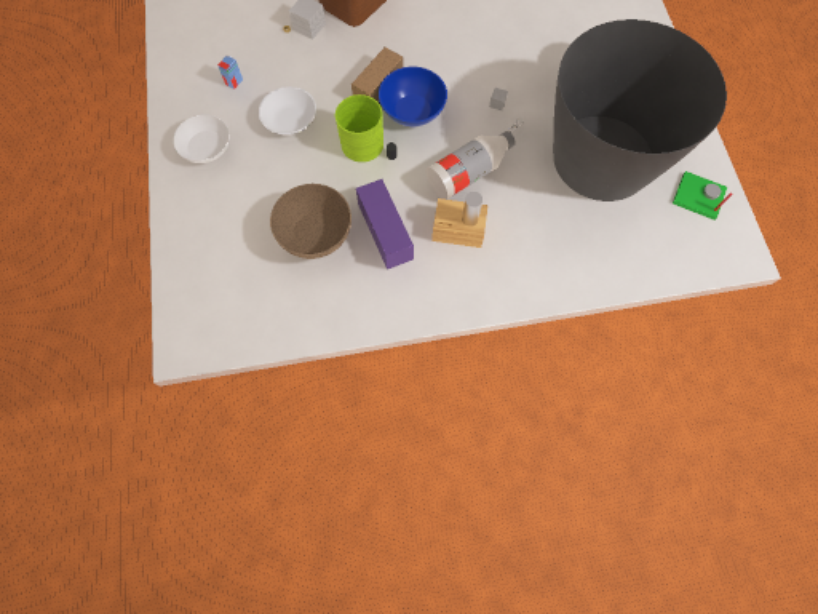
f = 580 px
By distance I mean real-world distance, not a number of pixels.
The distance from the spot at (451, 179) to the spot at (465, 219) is 7.8cm.
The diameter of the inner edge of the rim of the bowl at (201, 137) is 9.6cm.
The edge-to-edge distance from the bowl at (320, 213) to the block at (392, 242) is 2.2cm.
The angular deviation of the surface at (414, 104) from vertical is 89°.
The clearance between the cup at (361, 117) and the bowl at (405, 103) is 1.7cm.
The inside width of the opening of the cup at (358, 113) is 7.5cm.
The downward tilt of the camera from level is 70°.
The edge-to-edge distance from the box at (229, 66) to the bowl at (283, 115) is 7.8cm.
